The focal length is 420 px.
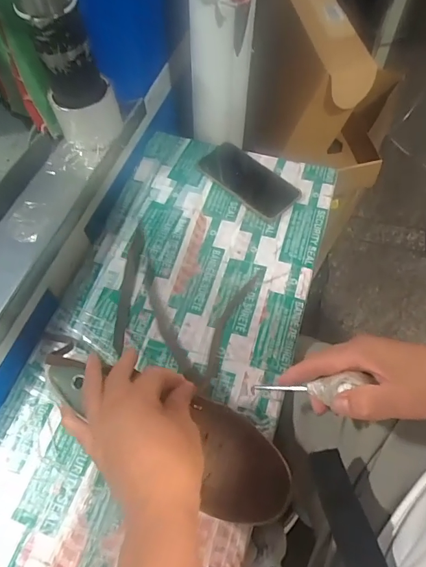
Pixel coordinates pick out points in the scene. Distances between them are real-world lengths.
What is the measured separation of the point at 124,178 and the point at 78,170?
0.096 metres

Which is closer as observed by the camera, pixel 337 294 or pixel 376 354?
pixel 376 354

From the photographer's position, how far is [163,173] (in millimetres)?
684

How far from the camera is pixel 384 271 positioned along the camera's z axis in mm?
1358

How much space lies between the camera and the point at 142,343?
547 mm

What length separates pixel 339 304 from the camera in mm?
1308

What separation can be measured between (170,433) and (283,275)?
0.310 meters

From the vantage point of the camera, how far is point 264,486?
0.423 metres

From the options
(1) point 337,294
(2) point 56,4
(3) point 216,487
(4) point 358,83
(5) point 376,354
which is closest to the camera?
(5) point 376,354

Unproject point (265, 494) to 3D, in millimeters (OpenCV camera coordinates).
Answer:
(51, 204, 419)

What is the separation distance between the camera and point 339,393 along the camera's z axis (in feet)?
1.159

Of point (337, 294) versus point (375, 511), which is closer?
point (375, 511)

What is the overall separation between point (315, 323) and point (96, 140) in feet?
2.938

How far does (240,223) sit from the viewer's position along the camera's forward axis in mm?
634

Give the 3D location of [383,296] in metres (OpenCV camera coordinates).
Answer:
(0.532, 0.040, 1.317)

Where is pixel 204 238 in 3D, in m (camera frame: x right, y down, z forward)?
(-0.012, -0.067, 0.622)

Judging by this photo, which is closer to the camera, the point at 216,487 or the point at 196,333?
the point at 216,487

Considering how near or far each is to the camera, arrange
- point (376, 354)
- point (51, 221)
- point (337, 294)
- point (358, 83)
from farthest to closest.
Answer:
1. point (337, 294)
2. point (358, 83)
3. point (51, 221)
4. point (376, 354)

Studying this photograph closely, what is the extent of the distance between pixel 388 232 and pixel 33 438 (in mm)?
1262

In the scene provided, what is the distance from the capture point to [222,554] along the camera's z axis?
44.2 centimetres

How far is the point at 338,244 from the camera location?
1.390m

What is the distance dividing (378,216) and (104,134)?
3.695 feet

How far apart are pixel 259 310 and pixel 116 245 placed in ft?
0.751
